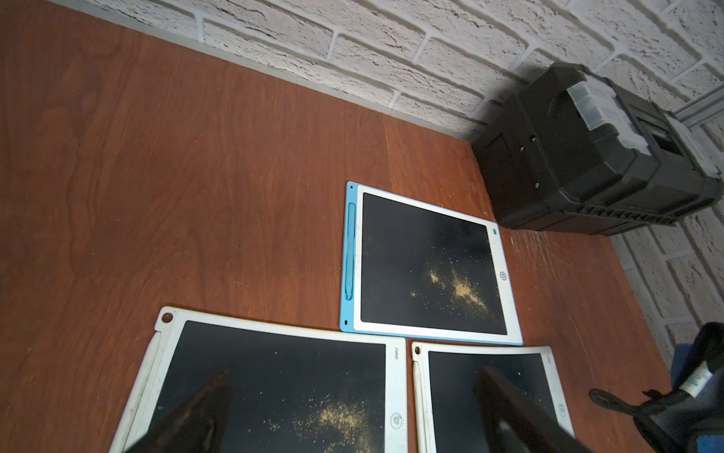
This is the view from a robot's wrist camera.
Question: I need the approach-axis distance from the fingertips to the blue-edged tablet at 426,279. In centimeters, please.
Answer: 22.1 centimeters

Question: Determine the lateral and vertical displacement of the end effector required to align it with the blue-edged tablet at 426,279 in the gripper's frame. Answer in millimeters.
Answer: right by 96 millimeters / down by 121 millimeters

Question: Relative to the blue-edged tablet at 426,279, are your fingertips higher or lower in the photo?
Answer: lower

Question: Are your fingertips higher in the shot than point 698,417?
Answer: yes

